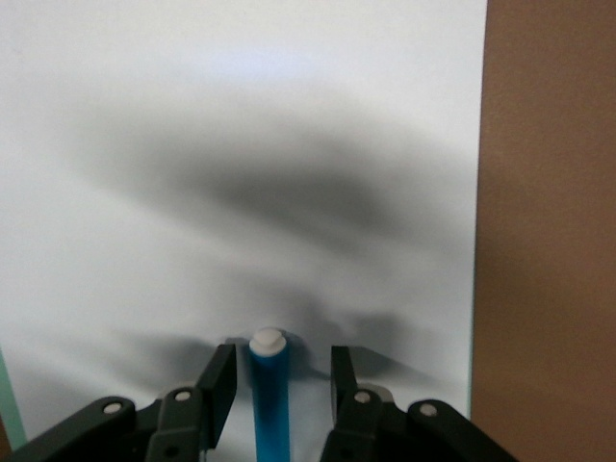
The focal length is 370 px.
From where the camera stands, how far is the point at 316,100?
0.449 ft

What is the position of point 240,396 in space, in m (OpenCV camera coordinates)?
(-0.032, 0.074, 0.169)

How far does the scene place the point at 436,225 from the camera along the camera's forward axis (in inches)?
5.79

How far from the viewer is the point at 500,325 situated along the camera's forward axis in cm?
15.8

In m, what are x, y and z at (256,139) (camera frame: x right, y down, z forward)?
(-0.020, -0.036, 0.141)

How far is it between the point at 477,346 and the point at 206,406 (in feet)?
0.38

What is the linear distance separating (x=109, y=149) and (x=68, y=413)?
0.13 m

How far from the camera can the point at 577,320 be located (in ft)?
0.51

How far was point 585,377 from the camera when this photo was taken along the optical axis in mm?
163

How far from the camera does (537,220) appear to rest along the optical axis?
147mm

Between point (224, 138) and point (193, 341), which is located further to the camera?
point (193, 341)

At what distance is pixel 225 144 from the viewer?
0.14 metres

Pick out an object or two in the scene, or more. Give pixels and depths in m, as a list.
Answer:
- blue marker (269, 404): 0.156 m

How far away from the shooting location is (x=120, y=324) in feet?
0.53

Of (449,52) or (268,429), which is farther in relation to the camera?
(268,429)

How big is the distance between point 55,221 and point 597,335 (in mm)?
233

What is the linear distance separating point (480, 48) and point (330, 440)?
135mm
